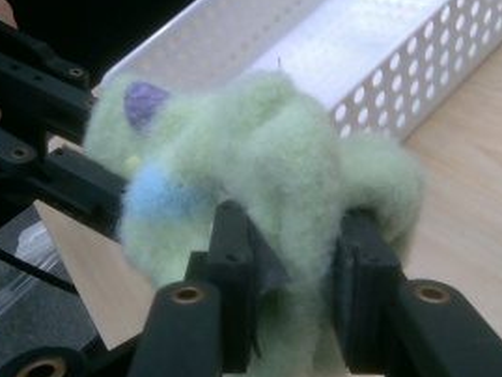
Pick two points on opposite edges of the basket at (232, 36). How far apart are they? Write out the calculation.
Real span ≈ 27.4 cm
Opposite edges: (125, 58), (482, 58)
Apparent span = 482 - 125 = 357 px
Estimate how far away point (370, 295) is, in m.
0.074
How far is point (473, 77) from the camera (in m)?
0.287
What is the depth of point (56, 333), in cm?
122.2
